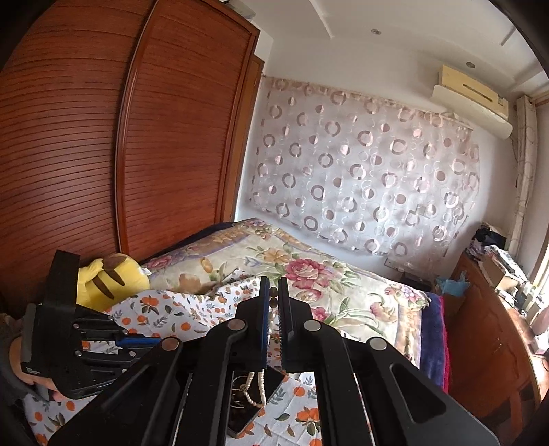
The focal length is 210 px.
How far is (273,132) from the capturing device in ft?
6.622

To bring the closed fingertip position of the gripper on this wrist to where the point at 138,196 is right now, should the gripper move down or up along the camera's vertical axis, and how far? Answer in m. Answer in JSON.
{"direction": "up", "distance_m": 0.192}

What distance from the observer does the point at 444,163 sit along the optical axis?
1.323 m

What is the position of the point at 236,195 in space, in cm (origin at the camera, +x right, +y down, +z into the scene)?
(-42.0, -40.9, 237.2)

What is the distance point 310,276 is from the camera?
1103 millimetres

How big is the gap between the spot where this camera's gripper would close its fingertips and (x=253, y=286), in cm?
81.0

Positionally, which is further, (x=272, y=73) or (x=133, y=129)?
(x=272, y=73)

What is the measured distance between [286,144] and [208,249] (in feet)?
4.740

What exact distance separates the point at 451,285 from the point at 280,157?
1.979m

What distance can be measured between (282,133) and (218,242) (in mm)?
1404

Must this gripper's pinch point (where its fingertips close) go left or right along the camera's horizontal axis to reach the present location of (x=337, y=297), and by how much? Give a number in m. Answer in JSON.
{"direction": "right", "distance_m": 0.317}

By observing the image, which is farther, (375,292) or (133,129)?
(375,292)

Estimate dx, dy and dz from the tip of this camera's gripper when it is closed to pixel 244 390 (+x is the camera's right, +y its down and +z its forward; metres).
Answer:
(-0.046, 0.207, 0.124)

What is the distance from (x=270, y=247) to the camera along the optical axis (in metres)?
1.282

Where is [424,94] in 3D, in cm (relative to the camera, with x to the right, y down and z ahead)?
(136.9, -124.3, 123.7)

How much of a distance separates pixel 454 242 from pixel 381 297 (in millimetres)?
1192

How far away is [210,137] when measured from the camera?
3.472 ft

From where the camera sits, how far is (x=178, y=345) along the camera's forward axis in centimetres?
6.4

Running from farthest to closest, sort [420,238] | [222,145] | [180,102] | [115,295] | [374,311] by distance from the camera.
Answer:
[420,238], [222,145], [374,311], [180,102], [115,295]

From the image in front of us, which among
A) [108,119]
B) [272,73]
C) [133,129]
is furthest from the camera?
[272,73]

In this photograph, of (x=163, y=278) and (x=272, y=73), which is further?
(x=272, y=73)

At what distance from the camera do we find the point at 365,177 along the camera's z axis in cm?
173.9

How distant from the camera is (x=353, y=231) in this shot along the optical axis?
75.61 inches

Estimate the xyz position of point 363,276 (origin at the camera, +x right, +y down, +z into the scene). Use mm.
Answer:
(540, 268, 1167)

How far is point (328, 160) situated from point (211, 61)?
1366 millimetres

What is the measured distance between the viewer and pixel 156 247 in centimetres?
99.3

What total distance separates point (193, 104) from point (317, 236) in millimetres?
1662
